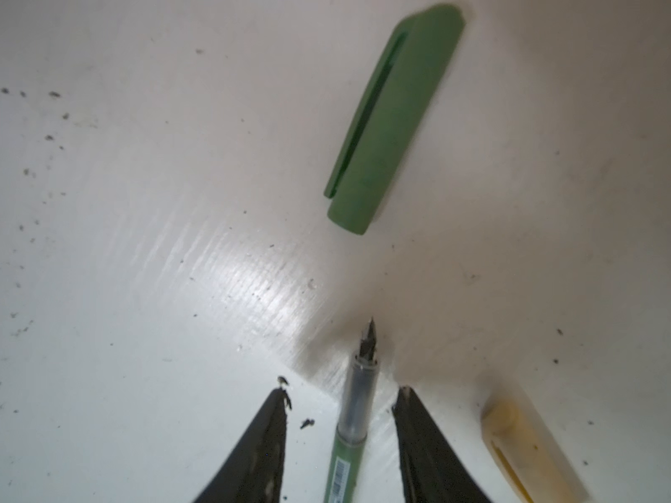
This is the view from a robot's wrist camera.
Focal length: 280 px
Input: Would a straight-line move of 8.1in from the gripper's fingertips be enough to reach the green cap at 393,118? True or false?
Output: True
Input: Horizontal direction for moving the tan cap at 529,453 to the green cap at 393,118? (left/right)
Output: Left
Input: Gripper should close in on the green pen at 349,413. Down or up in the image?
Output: Down
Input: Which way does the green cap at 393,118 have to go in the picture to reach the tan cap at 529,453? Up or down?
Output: Down
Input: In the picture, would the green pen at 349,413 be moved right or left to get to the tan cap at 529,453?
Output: Right
